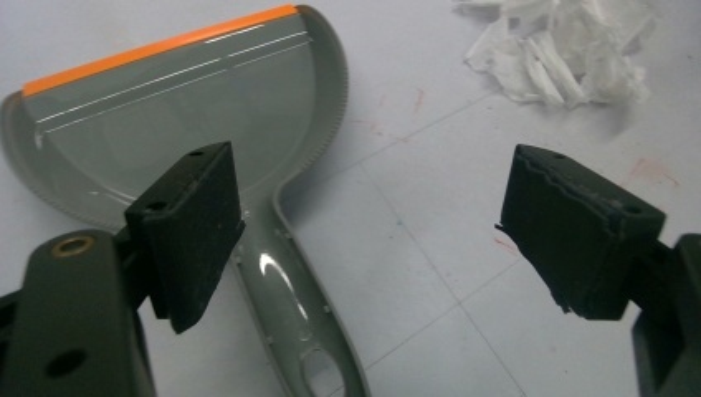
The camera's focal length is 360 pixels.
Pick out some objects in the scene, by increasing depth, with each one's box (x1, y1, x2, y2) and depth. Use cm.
1. gray plastic scraper: [2, 5, 369, 397]; 19.7 cm
2. crumpled white tissue: [455, 0, 655, 109]; 22.3 cm

